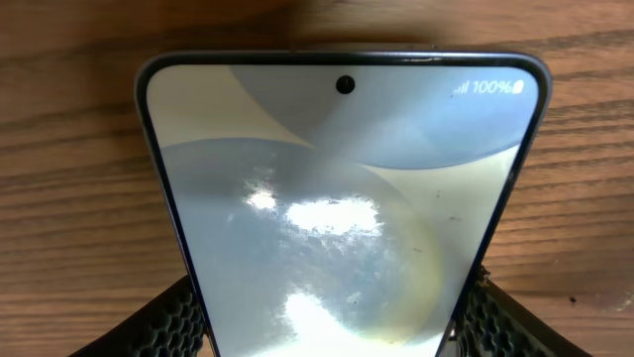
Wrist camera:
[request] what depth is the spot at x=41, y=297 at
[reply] 0.126 m
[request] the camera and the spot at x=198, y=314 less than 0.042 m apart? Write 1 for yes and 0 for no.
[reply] 0
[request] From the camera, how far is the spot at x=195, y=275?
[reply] 0.083 m
